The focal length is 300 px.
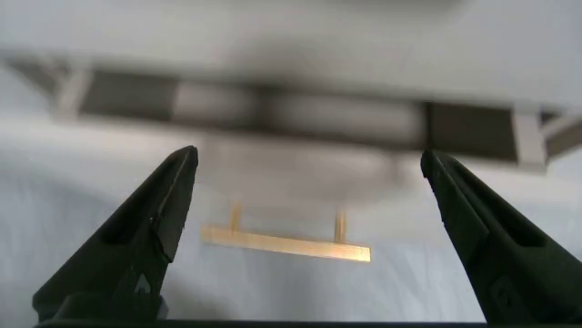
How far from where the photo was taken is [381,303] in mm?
562

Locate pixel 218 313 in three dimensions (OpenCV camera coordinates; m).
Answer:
(-0.136, 0.293, 0.570)

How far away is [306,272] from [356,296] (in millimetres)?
104

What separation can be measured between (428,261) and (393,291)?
93 millimetres

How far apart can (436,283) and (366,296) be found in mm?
141

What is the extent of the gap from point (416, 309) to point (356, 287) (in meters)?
0.12

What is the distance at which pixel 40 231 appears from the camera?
627mm

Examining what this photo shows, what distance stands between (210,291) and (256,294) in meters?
0.09

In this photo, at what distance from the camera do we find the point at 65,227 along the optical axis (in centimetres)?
62.8

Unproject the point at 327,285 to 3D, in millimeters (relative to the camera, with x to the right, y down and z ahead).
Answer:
(76, 240, 575)

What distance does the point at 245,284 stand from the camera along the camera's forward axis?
0.58 meters

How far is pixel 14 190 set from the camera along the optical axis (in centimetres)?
66.2

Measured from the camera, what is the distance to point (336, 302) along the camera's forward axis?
566 mm

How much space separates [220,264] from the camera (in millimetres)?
594

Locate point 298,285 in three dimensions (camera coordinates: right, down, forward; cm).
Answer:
(1.9, 24.1, 57.7)

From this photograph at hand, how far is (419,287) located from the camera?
0.57 meters

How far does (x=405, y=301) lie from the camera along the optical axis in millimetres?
562

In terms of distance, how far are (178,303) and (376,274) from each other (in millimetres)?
393
